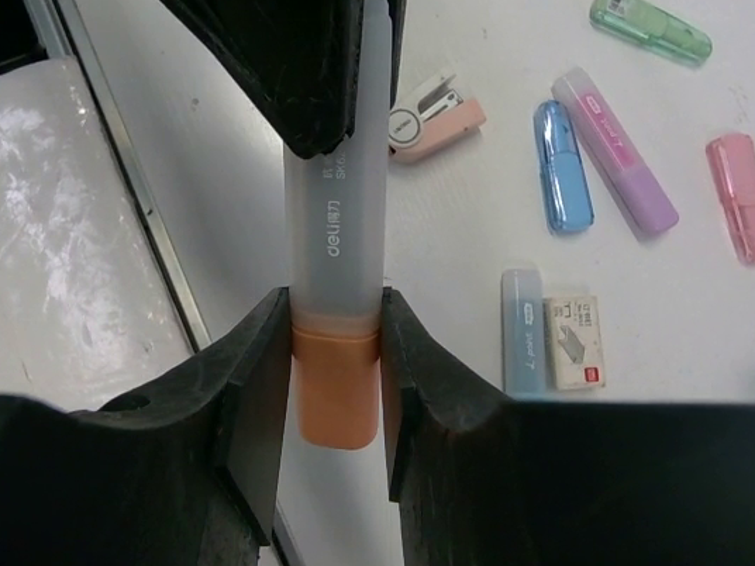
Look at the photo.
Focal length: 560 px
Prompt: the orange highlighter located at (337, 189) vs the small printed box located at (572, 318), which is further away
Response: the small printed box

